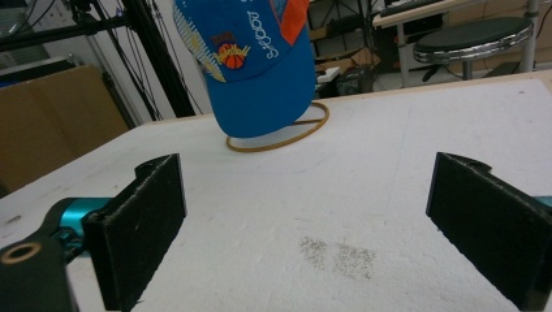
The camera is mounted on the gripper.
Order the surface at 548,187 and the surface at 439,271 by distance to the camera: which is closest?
the surface at 439,271
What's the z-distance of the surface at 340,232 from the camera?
198 millimetres
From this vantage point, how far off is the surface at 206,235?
240 millimetres
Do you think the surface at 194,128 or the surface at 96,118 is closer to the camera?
the surface at 194,128
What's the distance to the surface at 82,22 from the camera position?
1232 millimetres
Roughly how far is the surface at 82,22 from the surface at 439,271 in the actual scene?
1569 millimetres
